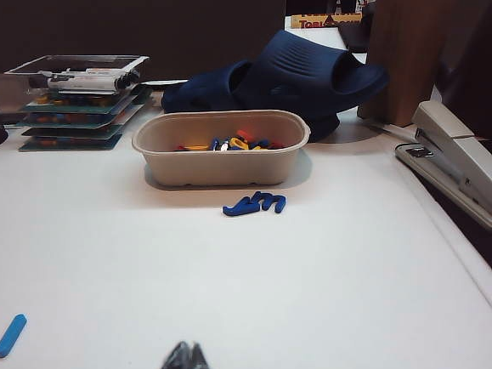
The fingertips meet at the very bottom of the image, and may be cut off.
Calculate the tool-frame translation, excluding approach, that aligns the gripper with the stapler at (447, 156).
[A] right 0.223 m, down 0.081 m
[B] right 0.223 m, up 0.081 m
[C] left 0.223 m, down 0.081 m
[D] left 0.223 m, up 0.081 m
A
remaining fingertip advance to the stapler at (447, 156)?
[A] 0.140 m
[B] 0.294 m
B
